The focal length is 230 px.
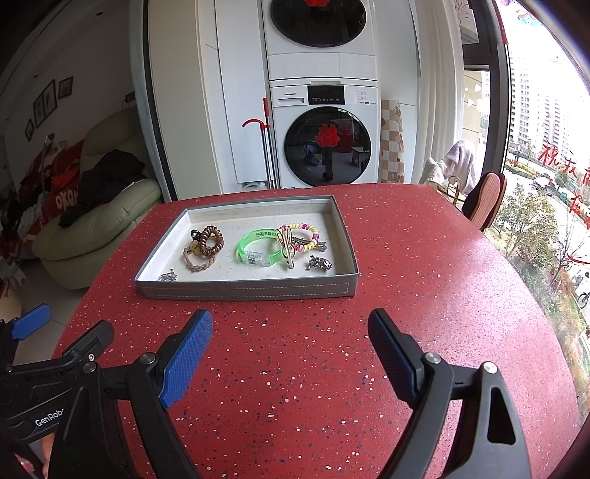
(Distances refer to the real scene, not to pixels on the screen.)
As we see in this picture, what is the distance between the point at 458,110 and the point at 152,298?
1286 millimetres

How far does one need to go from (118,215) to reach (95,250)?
0.923ft

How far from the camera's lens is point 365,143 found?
1140 mm

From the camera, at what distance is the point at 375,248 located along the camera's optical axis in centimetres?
32.9

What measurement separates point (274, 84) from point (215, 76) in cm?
32.2

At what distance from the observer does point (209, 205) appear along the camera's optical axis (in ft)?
1.380

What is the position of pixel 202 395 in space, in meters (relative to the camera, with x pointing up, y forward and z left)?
(-0.137, 0.174, 0.083)

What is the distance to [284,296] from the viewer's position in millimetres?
259

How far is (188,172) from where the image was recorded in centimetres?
99.8

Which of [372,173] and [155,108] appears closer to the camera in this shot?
[155,108]

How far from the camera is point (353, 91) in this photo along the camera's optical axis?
37.57 inches

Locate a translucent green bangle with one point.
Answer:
(258, 248)

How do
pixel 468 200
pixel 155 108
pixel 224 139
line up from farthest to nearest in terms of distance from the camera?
pixel 224 139 > pixel 155 108 > pixel 468 200

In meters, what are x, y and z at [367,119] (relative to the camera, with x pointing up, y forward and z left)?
(0.735, 1.054, -0.435)

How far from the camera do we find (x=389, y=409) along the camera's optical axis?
0.149 meters

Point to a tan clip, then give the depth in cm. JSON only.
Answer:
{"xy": [288, 247], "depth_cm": 30.4}

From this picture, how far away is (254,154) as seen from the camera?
49.16 inches

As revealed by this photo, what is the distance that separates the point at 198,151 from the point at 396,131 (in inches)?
44.25

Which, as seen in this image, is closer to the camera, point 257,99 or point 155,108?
point 155,108
